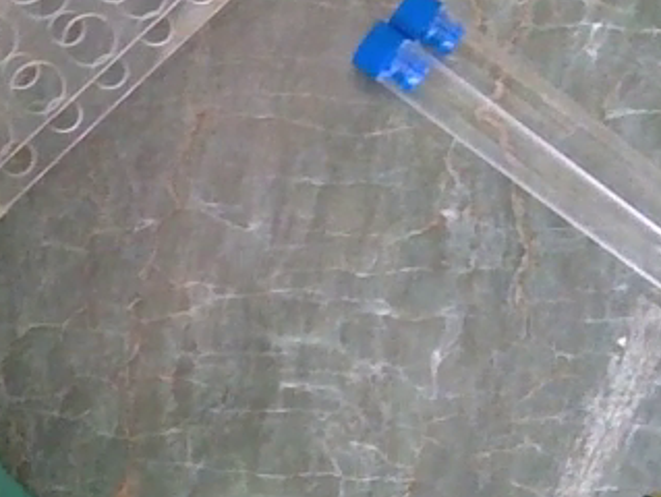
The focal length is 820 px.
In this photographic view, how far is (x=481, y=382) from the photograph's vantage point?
0.809ft

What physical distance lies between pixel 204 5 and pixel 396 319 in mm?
112

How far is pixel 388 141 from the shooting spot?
9.92 inches

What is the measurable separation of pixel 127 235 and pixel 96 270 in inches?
0.55

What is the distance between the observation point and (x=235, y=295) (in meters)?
0.243

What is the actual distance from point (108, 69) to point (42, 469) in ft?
0.394

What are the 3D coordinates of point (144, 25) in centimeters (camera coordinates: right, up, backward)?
(-5.7, 6.8, -24.4)

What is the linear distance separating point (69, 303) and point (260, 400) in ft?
0.209

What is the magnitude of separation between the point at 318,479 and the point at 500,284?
80 mm

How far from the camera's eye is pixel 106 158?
0.245 m

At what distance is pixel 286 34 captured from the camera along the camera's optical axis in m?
0.253

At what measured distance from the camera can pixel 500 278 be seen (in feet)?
0.821

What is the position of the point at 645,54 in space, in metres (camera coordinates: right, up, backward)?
(0.099, 0.061, -0.261)

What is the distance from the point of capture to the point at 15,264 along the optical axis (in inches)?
9.42

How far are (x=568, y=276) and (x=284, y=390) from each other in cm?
9.3

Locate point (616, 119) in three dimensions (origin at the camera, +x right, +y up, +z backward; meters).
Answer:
(0.089, 0.040, -0.258)

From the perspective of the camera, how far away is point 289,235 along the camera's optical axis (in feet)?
0.809

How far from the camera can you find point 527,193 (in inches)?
9.98
